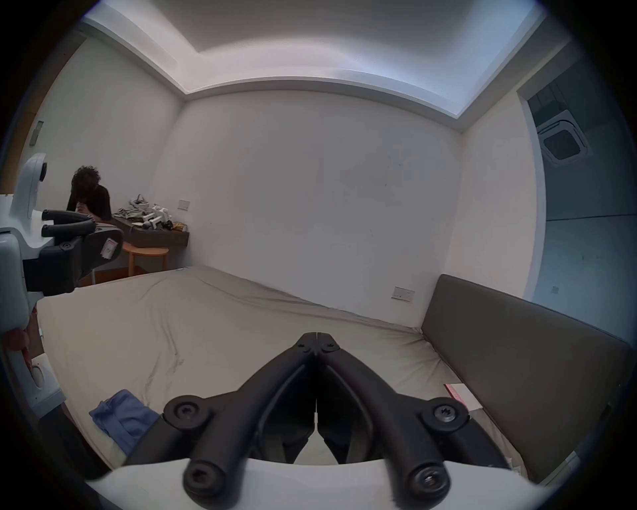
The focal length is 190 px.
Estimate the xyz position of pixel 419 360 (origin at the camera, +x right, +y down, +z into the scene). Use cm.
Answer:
(58.0, 60.2, 87.1)

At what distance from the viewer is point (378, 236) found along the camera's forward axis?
137.3 centimetres

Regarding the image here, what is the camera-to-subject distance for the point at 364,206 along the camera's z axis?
137.2 centimetres

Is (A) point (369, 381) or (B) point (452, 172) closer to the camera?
(A) point (369, 381)

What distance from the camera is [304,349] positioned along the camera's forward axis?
3.49 inches

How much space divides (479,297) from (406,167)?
1.097 meters

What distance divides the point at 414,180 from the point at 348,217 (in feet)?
2.097

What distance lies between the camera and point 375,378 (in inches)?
2.51

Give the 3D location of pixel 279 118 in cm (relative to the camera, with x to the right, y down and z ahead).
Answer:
(-35.4, -124.1, 139.7)

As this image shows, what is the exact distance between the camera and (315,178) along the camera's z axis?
139.9cm

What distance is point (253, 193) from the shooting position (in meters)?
1.463

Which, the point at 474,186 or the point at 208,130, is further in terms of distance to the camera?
the point at 208,130

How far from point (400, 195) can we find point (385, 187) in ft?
0.456

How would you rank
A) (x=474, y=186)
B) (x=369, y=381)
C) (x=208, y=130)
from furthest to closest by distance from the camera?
(x=208, y=130)
(x=474, y=186)
(x=369, y=381)

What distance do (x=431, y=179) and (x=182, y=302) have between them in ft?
6.353

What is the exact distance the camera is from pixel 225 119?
57.33 inches

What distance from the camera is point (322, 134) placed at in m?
1.368

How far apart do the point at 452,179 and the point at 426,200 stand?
0.355 m

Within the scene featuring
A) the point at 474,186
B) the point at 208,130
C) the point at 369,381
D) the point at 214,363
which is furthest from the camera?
the point at 208,130

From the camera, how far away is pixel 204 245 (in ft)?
5.070

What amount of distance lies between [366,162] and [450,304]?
1219 millimetres

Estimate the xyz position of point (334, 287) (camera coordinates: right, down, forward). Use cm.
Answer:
(12.0, 24.9, 143.3)

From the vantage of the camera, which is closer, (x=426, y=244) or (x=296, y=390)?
(x=296, y=390)
